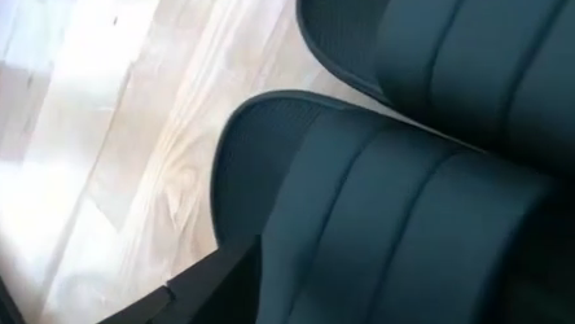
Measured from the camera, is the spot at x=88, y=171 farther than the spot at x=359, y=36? Yep
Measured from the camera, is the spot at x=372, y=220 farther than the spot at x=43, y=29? Nope
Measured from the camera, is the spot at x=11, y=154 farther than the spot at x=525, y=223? Yep
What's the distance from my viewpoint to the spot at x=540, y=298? 2.6 inches
